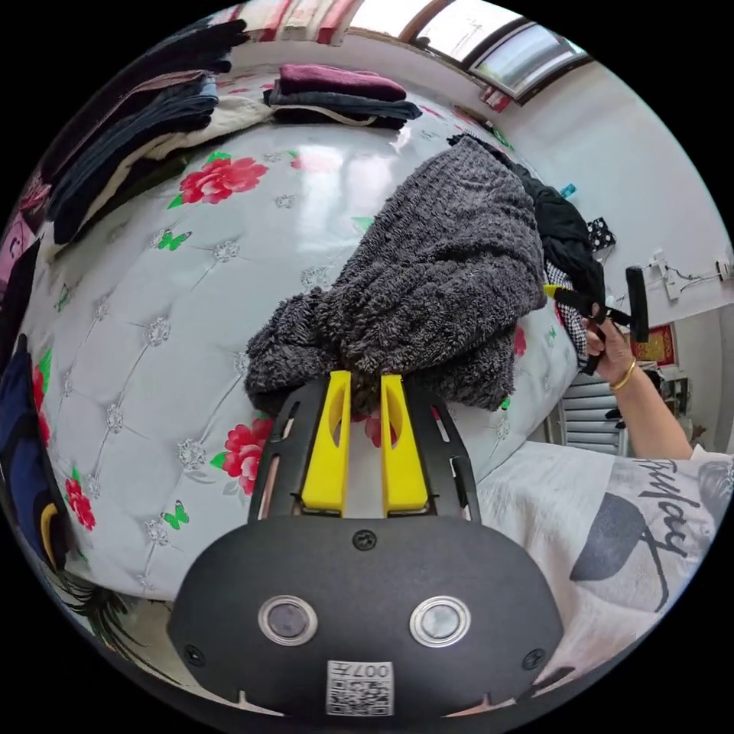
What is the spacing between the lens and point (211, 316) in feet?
0.725

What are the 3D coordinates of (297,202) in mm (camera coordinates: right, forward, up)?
(-122, 282, 286)

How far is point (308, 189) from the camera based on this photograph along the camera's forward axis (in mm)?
293

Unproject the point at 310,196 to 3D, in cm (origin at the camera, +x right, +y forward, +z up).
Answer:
(-10.5, 29.2, 30.9)

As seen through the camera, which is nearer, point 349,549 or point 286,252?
point 349,549

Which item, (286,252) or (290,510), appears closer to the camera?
(290,510)

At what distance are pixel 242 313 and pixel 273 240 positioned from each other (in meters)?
0.122

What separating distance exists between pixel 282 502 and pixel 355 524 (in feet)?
0.086

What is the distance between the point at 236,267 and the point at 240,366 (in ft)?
0.446

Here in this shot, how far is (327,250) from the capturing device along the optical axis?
295mm

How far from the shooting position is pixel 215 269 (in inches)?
8.85

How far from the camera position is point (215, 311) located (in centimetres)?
22.3

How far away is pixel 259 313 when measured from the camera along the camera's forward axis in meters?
0.249

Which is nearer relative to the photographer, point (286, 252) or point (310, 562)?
point (310, 562)

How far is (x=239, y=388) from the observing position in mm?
231

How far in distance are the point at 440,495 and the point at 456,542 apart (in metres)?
0.019

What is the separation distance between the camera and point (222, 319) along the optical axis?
0.228 m

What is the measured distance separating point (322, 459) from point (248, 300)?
0.830 feet

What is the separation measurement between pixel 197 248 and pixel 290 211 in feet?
0.510

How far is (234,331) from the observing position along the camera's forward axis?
9.20 inches

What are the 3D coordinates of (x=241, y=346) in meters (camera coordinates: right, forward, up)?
(-0.158, 0.236, 0.034)
